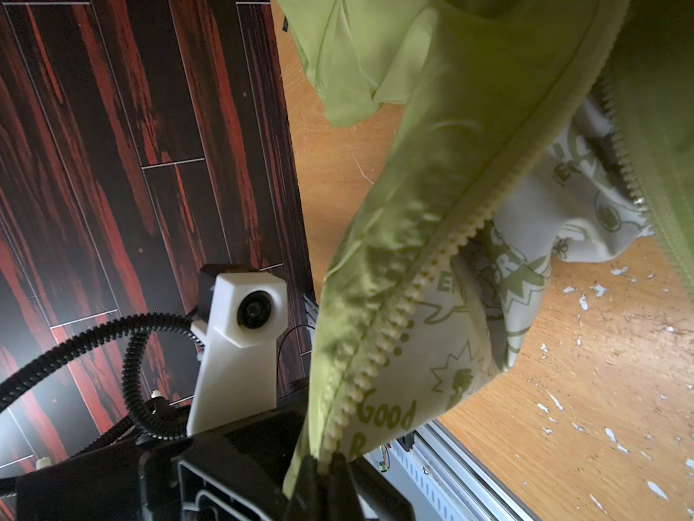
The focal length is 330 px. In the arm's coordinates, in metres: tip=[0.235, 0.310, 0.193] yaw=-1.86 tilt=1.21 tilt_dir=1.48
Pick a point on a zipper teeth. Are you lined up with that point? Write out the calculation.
Zipper teeth: at (628, 171)
Spot straight below the gripper: (690, 307)
Gap right in the image ≈ -0.040 m
Gap up in the image ≈ 0.049 m
Image right, in the arm's axes = (cos(yaw), sin(yaw)) = (cos(-1.86), sin(-1.86)) = (-0.285, -0.958)
Image up, in the arm's axes = (-sin(yaw), cos(yaw)) = (0.958, -0.285)
Move = gap right × image right + gap up × image up = -0.040 × (-0.285, -0.958) + 0.049 × (0.958, -0.285) = (0.058, 0.024) m
New position = tip + move = (0.235, 0.310) + (0.058, 0.024) = (0.293, 0.334) m
Distance to move = √(0.058² + 0.024²) = 0.063 m
Lined up (within 0.02 m)? 0.063 ≥ 0.02, so no
